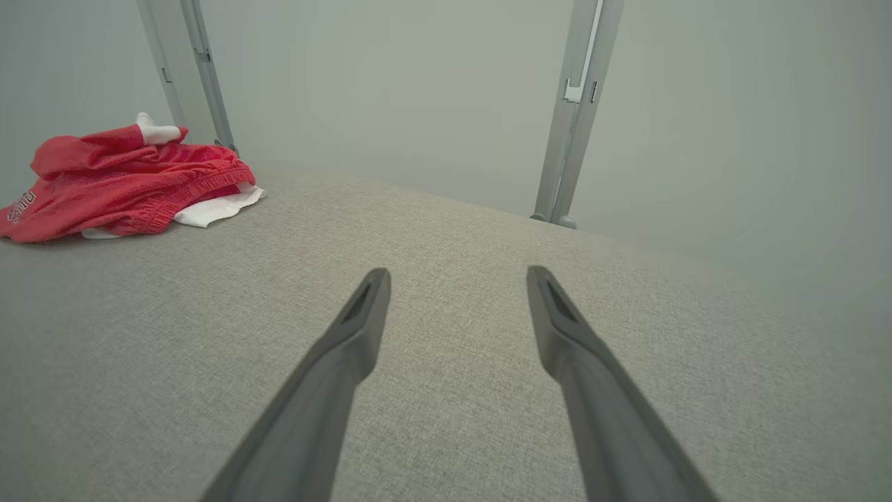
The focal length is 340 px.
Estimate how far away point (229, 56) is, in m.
0.84
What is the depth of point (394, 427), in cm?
18.3
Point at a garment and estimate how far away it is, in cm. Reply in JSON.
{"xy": [125, 188], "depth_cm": 31.9}
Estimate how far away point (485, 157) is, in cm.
68.3
